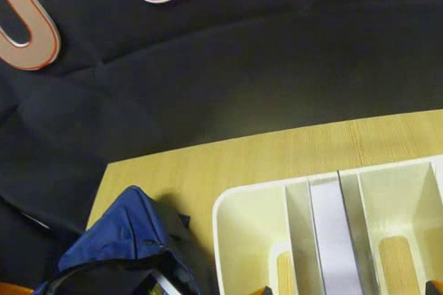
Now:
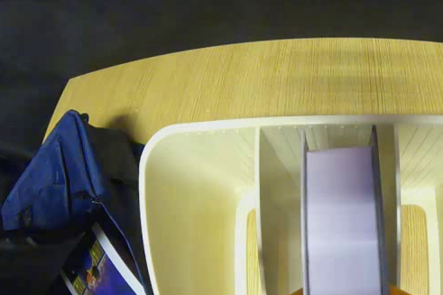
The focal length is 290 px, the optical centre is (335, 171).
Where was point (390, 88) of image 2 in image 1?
[368, 154]
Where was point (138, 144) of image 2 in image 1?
[183, 215]
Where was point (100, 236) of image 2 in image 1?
[160, 279]
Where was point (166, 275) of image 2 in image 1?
[228, 282]
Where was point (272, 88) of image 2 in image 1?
[283, 166]
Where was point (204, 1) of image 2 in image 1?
[226, 104]
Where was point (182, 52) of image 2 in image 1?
[210, 143]
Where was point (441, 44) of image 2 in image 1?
[401, 114]
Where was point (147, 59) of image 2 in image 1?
[181, 149]
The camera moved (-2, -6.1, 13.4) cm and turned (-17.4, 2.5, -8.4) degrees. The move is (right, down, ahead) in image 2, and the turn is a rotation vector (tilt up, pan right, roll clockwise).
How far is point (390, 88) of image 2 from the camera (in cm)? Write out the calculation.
In image 1: (368, 154)
Lens distortion: too large to triangulate
Depth by eye: about 37.8 cm
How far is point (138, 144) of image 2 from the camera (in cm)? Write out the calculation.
In image 1: (183, 215)
Lens distortion: too large to triangulate
Depth by eye: about 37.2 cm
